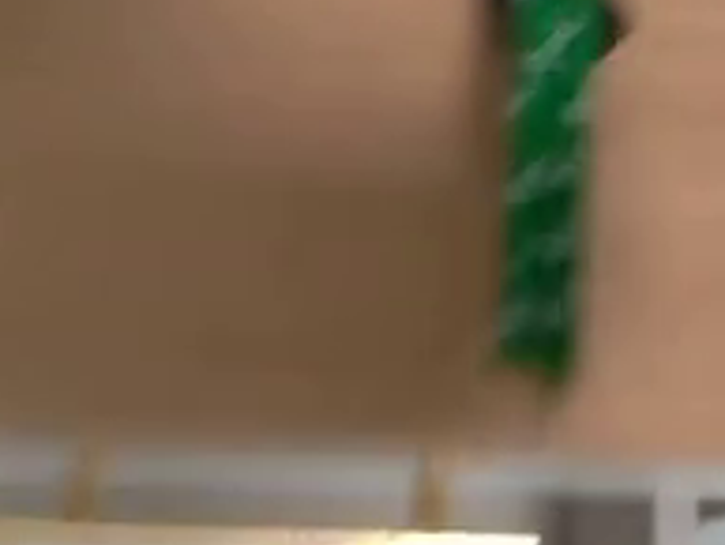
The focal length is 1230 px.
Query: How far apart are the point at (x=572, y=460) and the green-tipped chopstick @ (x=546, y=204) in real space, point to point? [m]
Result: 0.043
Query: Depth to the green-tipped chopstick @ (x=546, y=204), please. [m]
Result: 0.205
Query: If I'm looking through this camera, how far away is the point at (x=324, y=407)? [m]
Result: 0.205
